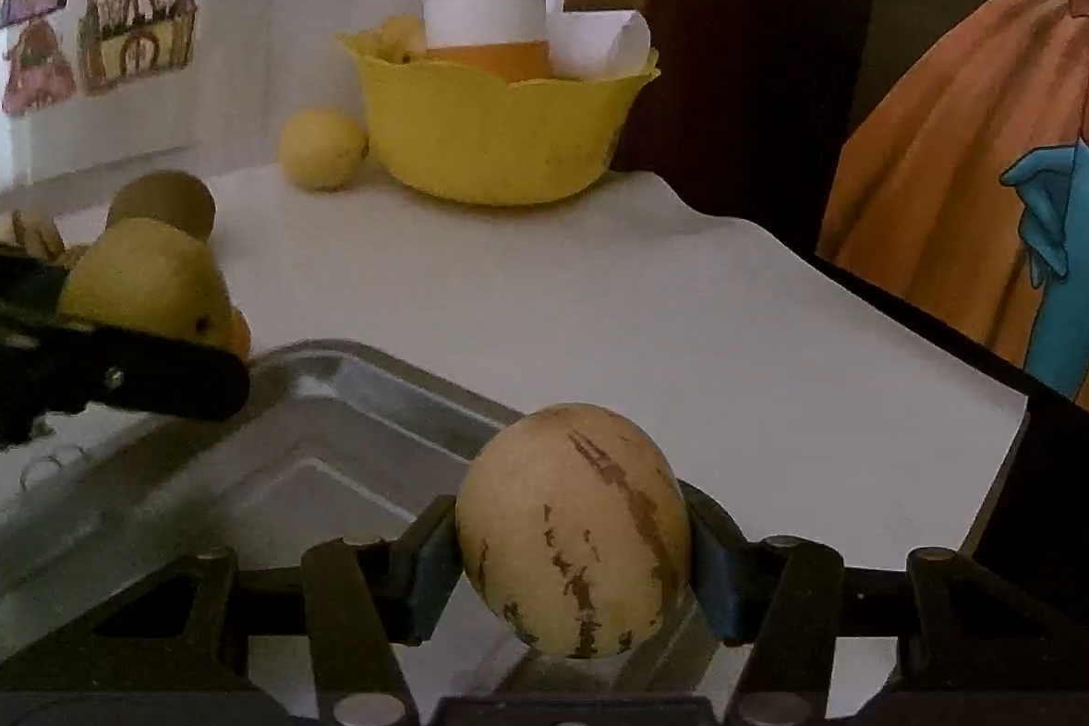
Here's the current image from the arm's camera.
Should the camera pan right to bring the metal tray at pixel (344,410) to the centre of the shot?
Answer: no
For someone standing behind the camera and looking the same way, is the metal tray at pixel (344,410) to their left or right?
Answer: left
